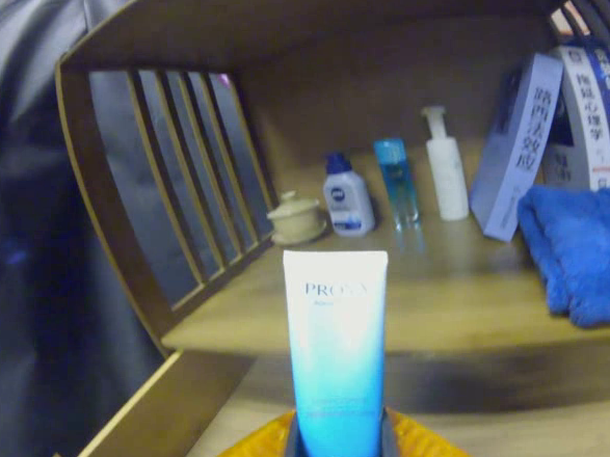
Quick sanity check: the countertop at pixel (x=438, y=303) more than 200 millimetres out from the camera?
Yes.
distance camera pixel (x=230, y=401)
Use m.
0.358 metres.
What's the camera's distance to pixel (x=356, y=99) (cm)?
51.1 centimetres.
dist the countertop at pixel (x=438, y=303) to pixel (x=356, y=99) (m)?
0.406 metres.
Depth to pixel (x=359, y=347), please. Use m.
0.108 metres.
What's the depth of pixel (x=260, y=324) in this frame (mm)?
296 millimetres.
